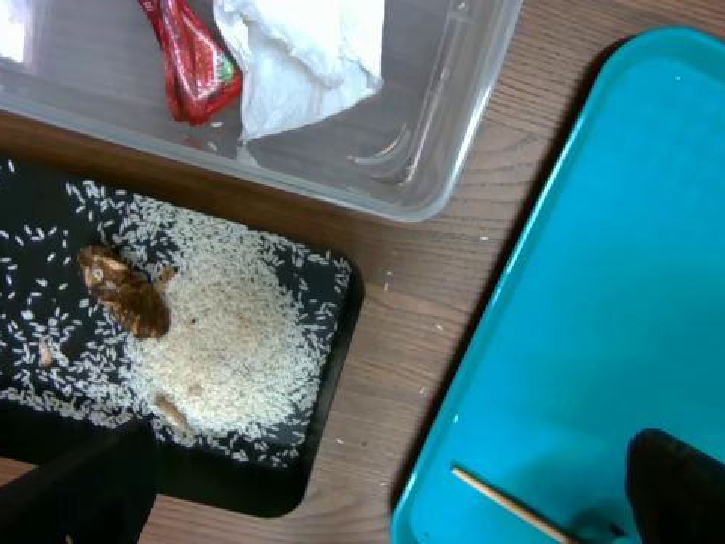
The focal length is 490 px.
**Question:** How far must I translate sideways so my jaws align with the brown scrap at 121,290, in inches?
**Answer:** left 7

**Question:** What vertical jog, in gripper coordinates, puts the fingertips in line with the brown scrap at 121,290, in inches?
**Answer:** down 3

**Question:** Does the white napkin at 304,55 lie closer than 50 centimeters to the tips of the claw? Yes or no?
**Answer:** Yes

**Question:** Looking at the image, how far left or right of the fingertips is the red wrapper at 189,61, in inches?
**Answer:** left 5

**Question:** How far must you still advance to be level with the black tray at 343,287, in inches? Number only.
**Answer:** 9

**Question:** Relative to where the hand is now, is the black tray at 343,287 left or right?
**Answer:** left

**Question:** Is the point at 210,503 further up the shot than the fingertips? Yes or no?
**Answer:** No

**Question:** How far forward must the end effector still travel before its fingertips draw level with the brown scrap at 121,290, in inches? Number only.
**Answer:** 8

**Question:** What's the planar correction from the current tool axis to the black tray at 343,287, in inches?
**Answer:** left 1 and down 3

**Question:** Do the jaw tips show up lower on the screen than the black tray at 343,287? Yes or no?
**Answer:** Yes

